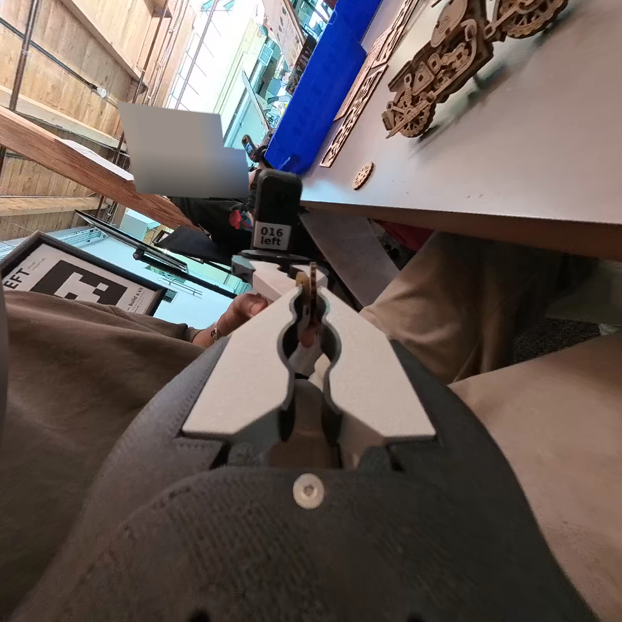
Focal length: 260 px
Which sits closer to the camera, the grey table at (504, 175) or the wooden motorcycle model at (437, 77), in this frame?
grey table
Need depth of point (46, 203) from the camera. Answer in centimetres. Digits only.
388.5
Figure out the depth difference between the loose wooden gear at (362, 175) and the closer point (454, 14)
Answer in centimetres. Digits only.
13.4
Is point (352, 66) in front of point (217, 315), as seen from the camera? True or false?
true
how far is the loose wooden gear at (362, 175) from point (454, 14) in real life
Answer in centimetres. Digits only.
14.3
Camera-wise, point (481, 276) or the blue bin at (319, 94), which is closer?
point (481, 276)
Pick the nearer of point (519, 249) and point (42, 193).
point (519, 249)
